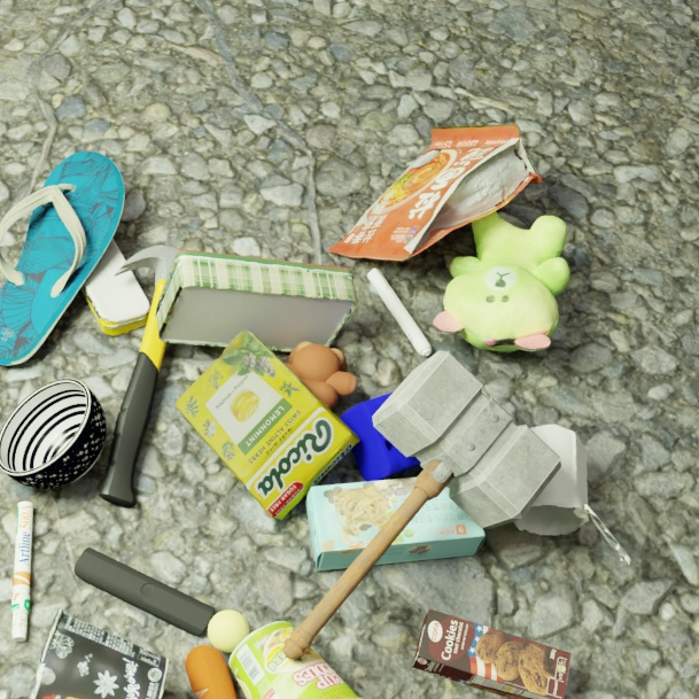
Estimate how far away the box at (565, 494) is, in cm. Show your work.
Edge pixels: (531, 428), (629, 563)
Physical size ≈ 17.1 cm
Size in pixels = sqrt((629 - 531)^2 + (563 - 428)^2) = 167 px
Focal length ≈ 1050 px
Distance from the camera = focal length * physical size / size in pixels = 1050 * 17.1 / 167 = 107.5 cm
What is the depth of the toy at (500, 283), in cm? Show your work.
Edge pixels: (499, 214), (499, 351)
Physical size ≈ 16.0 cm
Size in pixels = 351 - 214 = 137 px
Distance from the camera = focal length * physical size / size in pixels = 1050 * 16.0 / 137 = 122.6 cm
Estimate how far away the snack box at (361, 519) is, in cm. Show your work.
Edge pixels: (310, 551), (485, 532)
Physical size ≈ 18.0 cm
Size in pixels = sqrt((485 - 310)^2 + (551 - 532)^2) = 176 px
Distance from the camera = focal length * physical size / size in pixels = 1050 * 18.0 / 176 = 107.4 cm
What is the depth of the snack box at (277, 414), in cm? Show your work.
Edge pixels: (207, 369), (318, 481)
Physical size ≈ 16.8 cm
Size in pixels = sqrt((318 - 207)^2 + (481 - 369)^2) = 158 px
Distance from the camera = focal length * physical size / size in pixels = 1050 * 16.8 / 158 = 111.6 cm
